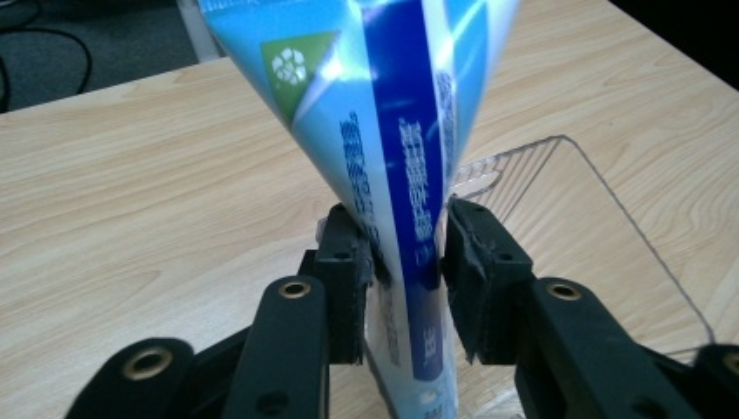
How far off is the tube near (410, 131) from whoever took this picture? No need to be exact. Roughly 0.07 m.
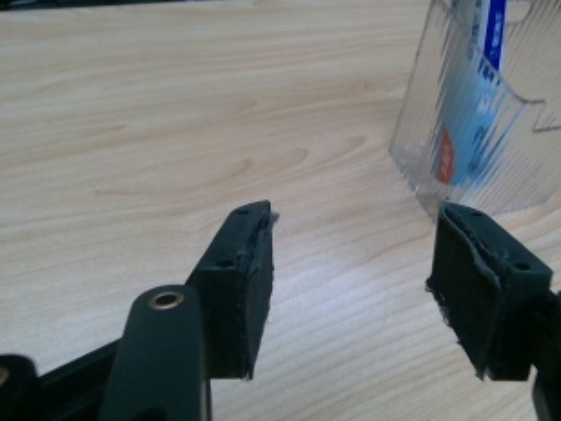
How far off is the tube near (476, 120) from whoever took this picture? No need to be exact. Roughly 0.20 m.
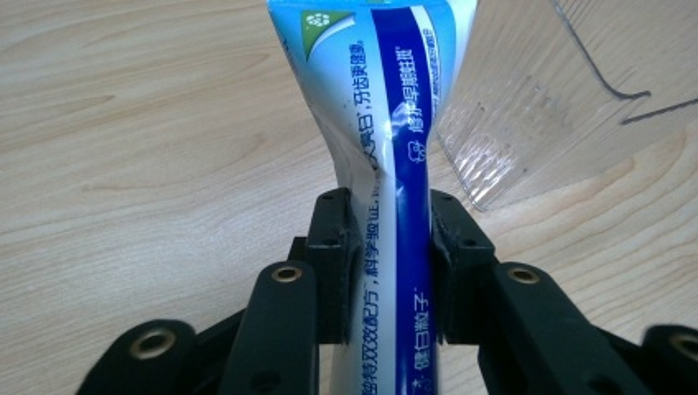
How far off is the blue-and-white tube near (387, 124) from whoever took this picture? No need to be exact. Roughly 0.08 m.
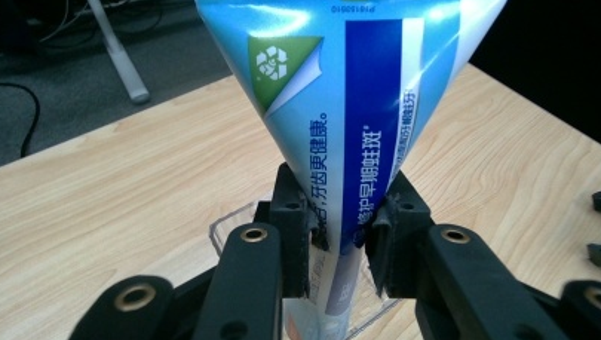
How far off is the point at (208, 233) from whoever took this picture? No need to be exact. Roughly 0.30 m.
